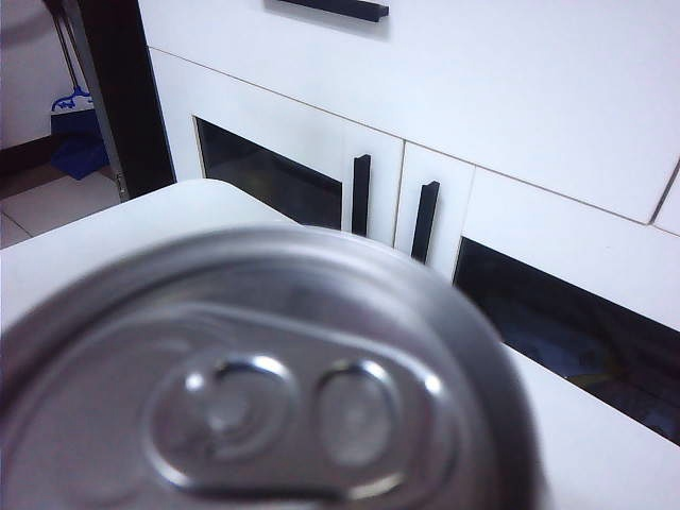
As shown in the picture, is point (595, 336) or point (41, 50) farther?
point (41, 50)

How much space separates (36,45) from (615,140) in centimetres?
227.2

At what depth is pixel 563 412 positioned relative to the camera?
34.4cm

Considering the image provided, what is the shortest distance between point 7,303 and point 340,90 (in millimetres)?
344

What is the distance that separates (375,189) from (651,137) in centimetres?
24.1

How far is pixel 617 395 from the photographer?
1.334 feet

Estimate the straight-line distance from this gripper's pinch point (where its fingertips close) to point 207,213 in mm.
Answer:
468

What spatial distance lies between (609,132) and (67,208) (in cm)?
200.3

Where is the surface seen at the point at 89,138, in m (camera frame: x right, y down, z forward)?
(-1.124, -0.503, 2.130)

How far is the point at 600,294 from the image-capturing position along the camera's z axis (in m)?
0.38

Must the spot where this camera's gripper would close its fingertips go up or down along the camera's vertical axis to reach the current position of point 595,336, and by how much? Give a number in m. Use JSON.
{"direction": "down", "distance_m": 0.030}

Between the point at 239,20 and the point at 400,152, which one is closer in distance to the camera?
the point at 400,152

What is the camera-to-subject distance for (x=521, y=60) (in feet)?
1.09

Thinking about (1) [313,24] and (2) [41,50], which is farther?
(2) [41,50]

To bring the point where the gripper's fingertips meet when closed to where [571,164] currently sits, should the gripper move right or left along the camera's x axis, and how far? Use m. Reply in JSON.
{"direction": "right", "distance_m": 0.168}

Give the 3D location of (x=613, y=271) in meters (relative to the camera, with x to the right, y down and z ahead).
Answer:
(0.198, 0.013, 0.359)

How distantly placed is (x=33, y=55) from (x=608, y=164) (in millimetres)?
2271

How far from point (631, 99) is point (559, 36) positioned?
6.0 centimetres

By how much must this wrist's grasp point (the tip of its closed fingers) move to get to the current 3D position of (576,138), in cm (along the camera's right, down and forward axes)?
(16.7, -11.6, 23.7)

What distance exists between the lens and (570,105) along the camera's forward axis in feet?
1.07

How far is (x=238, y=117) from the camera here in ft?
1.88

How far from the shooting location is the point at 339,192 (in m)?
0.52

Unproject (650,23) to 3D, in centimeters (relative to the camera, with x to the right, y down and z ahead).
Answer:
(17.5, -13.2, 27.7)

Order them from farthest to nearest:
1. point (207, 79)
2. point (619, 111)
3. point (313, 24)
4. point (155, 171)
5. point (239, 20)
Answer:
point (155, 171), point (207, 79), point (239, 20), point (313, 24), point (619, 111)

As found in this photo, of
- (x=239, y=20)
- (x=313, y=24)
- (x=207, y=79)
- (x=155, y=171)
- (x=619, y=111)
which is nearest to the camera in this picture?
(x=619, y=111)

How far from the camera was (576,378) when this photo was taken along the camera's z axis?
0.43 meters

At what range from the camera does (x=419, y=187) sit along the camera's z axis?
0.44 metres
